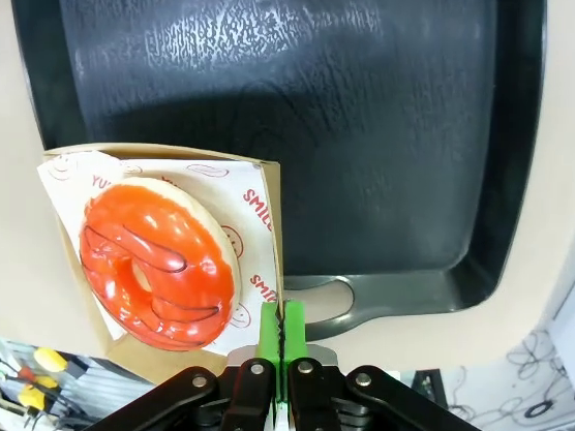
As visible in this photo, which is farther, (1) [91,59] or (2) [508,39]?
(1) [91,59]

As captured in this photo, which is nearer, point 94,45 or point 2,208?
point 94,45

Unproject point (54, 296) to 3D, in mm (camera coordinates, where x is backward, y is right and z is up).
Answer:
(-306, -224, -77)

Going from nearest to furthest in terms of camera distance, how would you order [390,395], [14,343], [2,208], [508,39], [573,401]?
[390,395], [508,39], [2,208], [14,343], [573,401]

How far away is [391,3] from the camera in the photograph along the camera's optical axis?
6.54 inches

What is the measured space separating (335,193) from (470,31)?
124 mm

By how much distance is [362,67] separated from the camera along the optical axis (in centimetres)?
18.5

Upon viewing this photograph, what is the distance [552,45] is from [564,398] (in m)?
2.932

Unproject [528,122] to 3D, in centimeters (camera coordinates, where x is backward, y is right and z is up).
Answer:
(-17.1, 13.2, 5.1)

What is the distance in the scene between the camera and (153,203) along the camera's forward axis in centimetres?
13.1

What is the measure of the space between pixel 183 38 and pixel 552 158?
0.241 m

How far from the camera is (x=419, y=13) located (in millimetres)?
167

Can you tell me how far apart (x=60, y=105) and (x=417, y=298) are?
10.56 inches

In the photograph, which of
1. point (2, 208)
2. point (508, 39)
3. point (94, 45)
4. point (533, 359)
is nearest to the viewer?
point (508, 39)

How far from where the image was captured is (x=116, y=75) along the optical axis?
194 millimetres

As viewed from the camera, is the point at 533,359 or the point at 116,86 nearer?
the point at 116,86

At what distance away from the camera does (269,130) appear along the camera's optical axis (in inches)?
8.16

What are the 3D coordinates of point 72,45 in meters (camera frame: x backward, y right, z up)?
(-0.184, -0.128, 0.103)

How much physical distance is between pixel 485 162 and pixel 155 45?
0.670 feet

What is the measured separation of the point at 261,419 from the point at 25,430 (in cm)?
113.2

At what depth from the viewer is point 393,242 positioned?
0.241 meters

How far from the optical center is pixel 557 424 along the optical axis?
7.086 ft

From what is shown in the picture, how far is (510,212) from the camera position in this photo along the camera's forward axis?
7.91 inches
